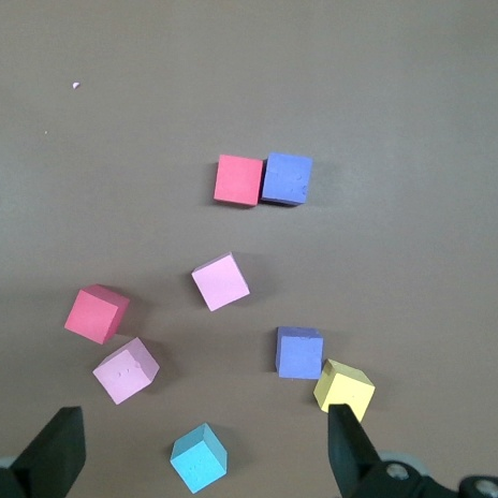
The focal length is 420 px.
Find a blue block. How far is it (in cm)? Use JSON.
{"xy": [200, 457], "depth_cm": 59.1}
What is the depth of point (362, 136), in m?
0.603
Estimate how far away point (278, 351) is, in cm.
59.5
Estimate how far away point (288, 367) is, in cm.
57.4
